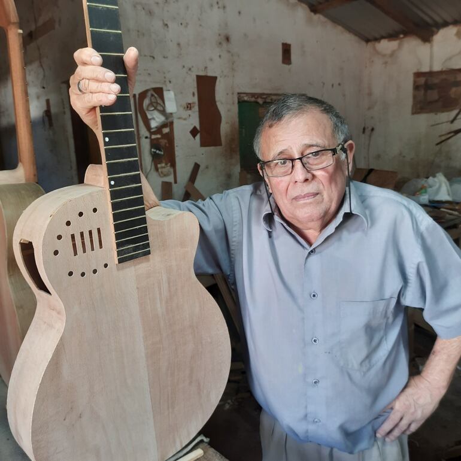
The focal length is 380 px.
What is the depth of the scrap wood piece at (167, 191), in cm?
349.4
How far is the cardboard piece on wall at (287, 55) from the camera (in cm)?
441.4
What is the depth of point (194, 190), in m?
3.572
